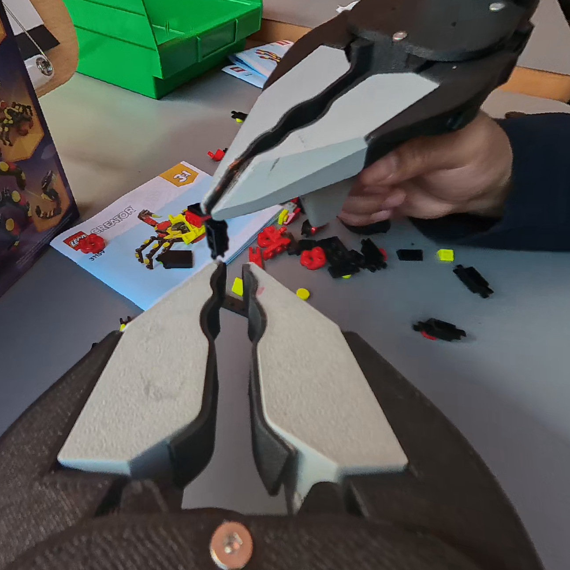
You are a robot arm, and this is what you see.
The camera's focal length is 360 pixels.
Query: I'm trying to figure out if the spot at (406, 274) or the spot at (456, 48) is closer to the camera. Which?
Result: spot at (456, 48)
Query: How far off is the spot at (353, 62) from whoever took this picture, in mm? Digits only.
Result: 179
Query: I want the one farther from the camera, the spot at (486, 164) or the spot at (524, 518).
Result: spot at (486, 164)
Query: What's the camera depth reading for the spot at (478, 20), in mm? Digits only.
Result: 168
Query: What is the distance between the camera and the spot at (366, 427), in mm? Digits only.
Result: 72
